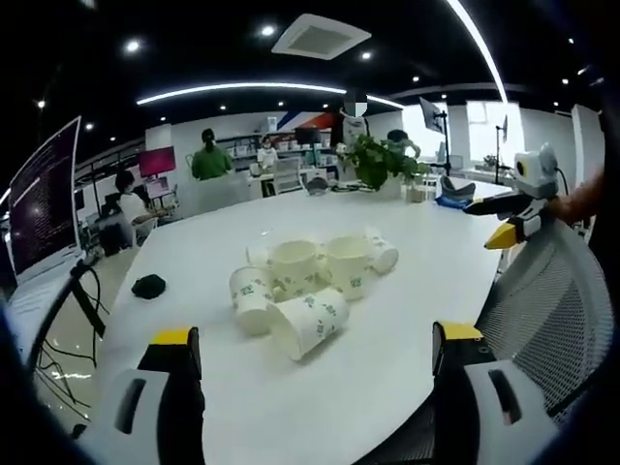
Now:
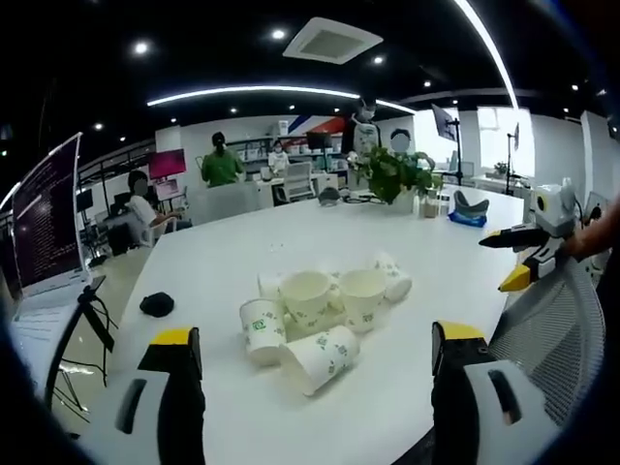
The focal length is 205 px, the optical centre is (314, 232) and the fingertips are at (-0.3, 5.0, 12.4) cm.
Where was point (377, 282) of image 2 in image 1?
[363, 248]
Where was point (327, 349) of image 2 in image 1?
[315, 307]
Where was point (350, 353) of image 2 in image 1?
[339, 314]
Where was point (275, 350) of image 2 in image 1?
[264, 314]
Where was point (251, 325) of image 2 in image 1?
[239, 292]
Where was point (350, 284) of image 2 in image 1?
[337, 248]
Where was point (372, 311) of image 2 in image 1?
[360, 276]
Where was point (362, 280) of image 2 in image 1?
[349, 245]
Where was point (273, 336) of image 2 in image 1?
[261, 300]
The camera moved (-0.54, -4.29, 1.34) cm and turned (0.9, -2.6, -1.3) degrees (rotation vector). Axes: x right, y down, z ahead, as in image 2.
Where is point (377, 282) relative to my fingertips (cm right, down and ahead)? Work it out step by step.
In image 1: (363, 248)
Lens distortion: too large to triangulate
Depth by eye ≈ 27.4 cm
Right of the camera ≈ 8.8 cm
Down from the camera ≈ 7.0 cm
From the fingertips = (right, down, depth) − fingertips = (8.8, 7.0, 27.4) − (-0.3, 5.0, 12.4) = (9.1, 2.0, 15.0) cm
Between the fingers? no
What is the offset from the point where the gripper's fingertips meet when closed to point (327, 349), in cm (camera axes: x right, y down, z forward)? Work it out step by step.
In image 1: (315, 307)
Lens distortion: too large to triangulate
Depth by eye ≈ 20.0 cm
Right of the camera ≈ 1.5 cm
Down from the camera ≈ 12.9 cm
From the fingertips = (right, down, depth) − fingertips = (1.5, 12.9, 20.0) − (-0.3, 5.0, 12.4) = (1.8, 7.9, 7.6) cm
Between the fingers? no
